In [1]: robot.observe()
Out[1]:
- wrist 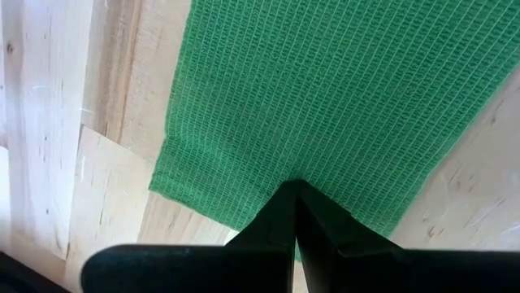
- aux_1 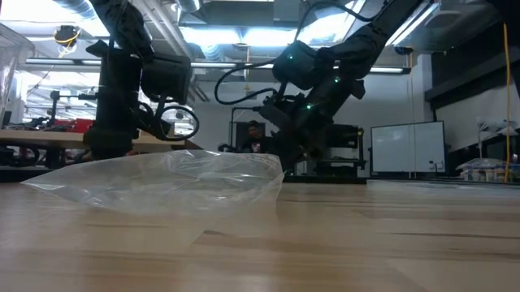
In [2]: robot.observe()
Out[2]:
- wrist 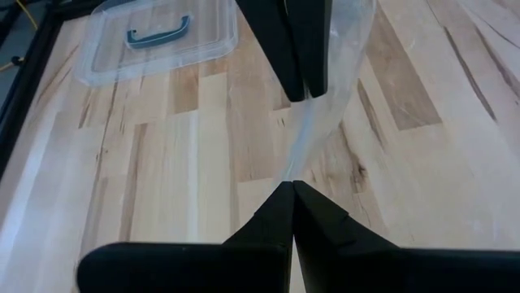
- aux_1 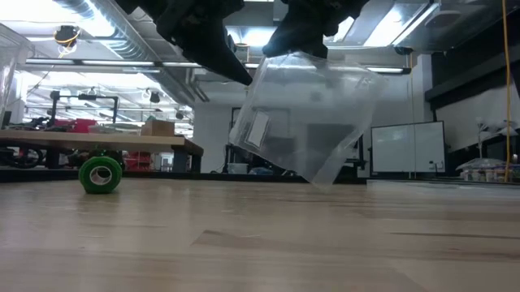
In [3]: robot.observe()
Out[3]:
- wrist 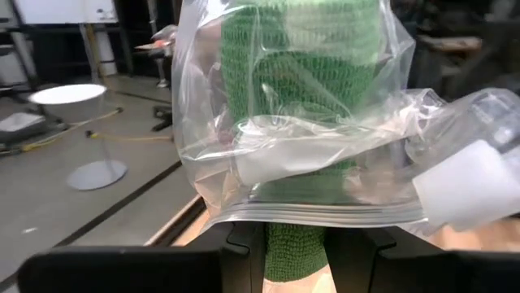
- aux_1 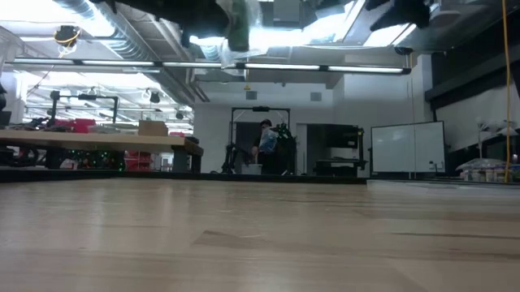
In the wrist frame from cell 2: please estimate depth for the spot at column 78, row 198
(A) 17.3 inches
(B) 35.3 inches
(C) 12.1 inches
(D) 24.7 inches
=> C
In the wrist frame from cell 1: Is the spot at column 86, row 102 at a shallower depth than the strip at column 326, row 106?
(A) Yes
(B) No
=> B
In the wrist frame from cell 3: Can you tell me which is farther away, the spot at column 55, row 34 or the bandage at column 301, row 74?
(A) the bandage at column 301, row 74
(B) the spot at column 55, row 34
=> B
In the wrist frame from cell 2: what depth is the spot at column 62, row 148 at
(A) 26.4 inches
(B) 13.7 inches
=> B
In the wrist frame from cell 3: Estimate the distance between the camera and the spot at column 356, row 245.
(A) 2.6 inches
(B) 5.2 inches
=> A
